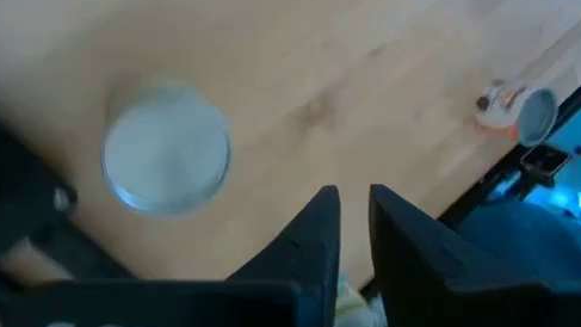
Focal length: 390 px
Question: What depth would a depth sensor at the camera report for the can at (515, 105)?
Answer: 40.3 centimetres

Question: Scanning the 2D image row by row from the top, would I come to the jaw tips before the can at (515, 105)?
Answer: no

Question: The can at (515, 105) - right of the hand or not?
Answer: yes

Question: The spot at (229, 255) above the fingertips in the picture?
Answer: no

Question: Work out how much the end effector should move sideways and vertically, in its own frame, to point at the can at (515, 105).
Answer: 20.1 centimetres to the right, then 5.4 centimetres down

